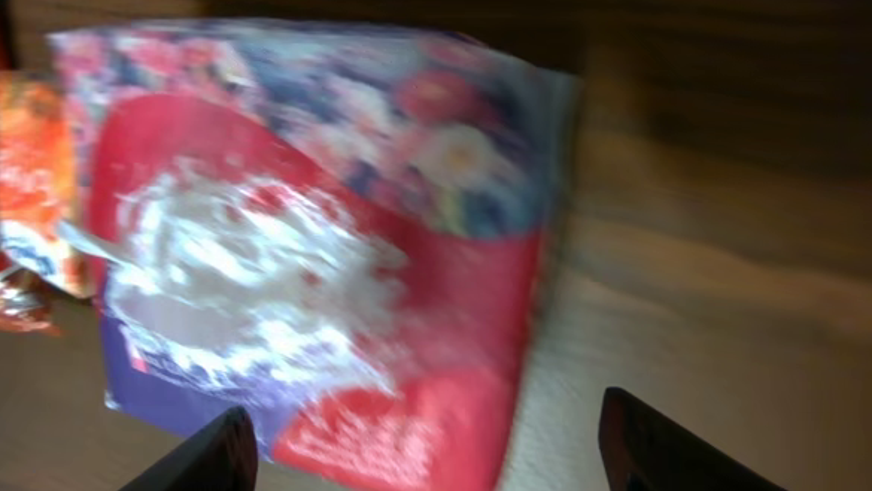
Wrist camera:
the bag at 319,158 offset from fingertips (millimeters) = 20 to the left, 48 up, 31 forward
